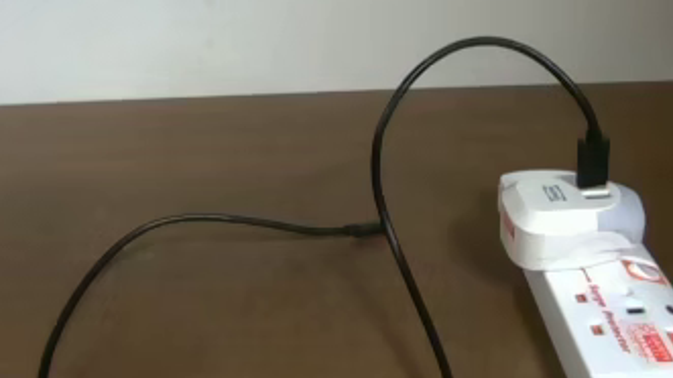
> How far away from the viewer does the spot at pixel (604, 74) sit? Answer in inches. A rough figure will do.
about 25 in
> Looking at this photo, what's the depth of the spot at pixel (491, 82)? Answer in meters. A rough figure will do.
about 0.63 m
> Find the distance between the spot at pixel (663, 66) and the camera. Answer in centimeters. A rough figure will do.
about 62 cm
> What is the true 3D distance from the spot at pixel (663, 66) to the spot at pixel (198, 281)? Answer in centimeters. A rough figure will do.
about 48 cm
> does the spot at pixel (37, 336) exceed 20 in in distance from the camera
nope
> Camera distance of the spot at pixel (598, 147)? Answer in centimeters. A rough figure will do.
about 35 cm
